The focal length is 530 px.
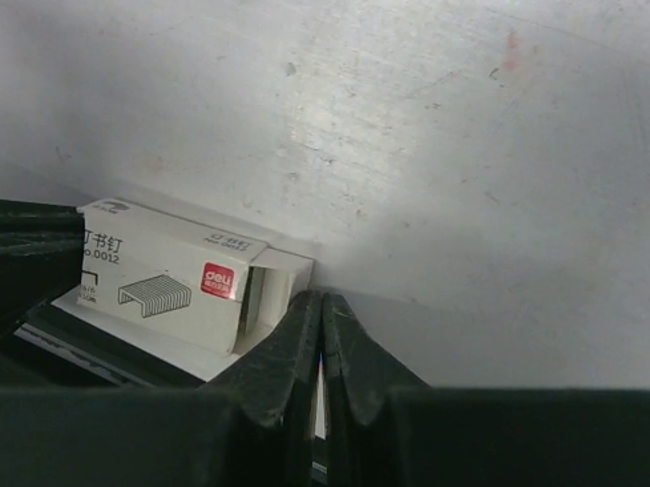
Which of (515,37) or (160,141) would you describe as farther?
(160,141)

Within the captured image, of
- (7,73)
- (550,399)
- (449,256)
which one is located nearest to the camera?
(550,399)

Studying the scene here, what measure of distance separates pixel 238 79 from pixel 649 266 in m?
0.11

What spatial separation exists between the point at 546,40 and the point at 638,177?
0.119ft

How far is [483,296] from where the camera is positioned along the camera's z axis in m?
0.14

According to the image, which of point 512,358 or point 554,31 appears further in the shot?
point 512,358

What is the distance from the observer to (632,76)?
0.351ft

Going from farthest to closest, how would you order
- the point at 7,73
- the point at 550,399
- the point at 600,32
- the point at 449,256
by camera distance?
1. the point at 7,73
2. the point at 449,256
3. the point at 600,32
4. the point at 550,399

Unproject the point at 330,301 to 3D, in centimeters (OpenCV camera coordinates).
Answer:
(0.1, 1.5, 13.3)

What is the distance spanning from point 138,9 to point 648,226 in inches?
5.38

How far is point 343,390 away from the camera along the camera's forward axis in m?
0.08

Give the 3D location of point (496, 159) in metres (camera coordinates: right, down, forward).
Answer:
(0.040, -0.020, 0.122)

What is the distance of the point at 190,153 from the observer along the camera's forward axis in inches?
5.80

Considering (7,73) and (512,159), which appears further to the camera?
(7,73)

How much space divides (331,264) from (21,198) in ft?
0.36

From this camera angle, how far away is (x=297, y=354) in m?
0.10

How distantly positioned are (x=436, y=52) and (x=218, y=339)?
0.302ft

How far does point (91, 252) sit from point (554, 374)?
131 mm

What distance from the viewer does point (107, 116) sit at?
0.15 metres

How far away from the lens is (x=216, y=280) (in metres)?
0.14

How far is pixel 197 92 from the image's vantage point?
0.14 m

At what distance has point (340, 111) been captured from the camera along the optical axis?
129mm

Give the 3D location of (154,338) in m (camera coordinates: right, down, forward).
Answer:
(-0.057, 0.032, 0.177)
